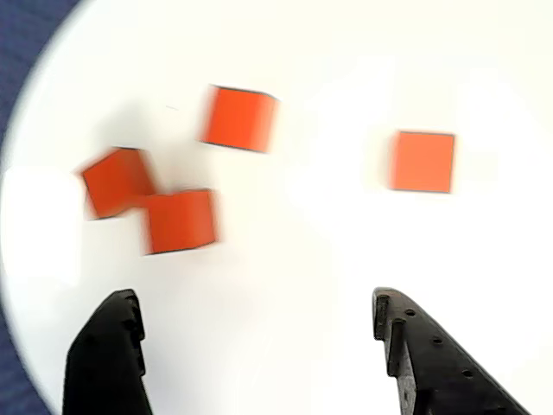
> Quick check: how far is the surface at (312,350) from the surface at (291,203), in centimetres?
Just about 5.9 centimetres.
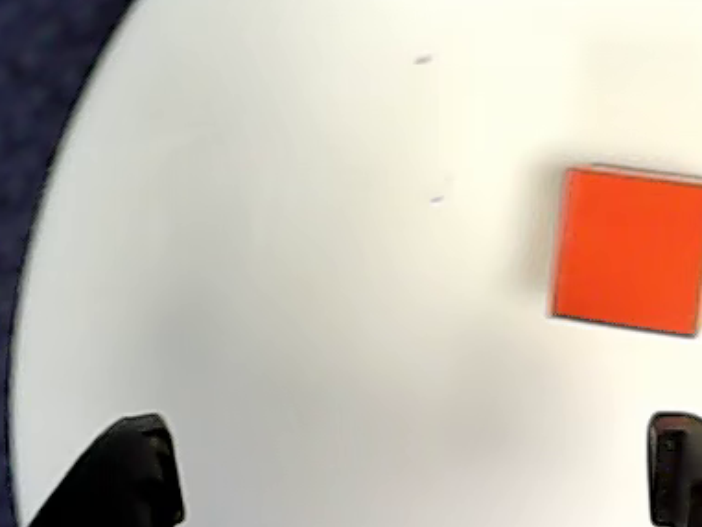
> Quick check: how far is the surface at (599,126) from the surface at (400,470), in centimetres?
Just about 6.6 centimetres.
